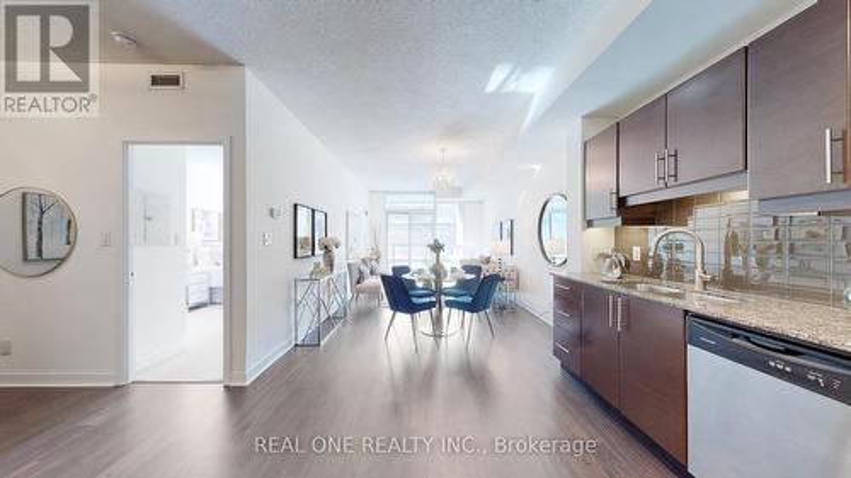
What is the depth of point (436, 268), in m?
4.719
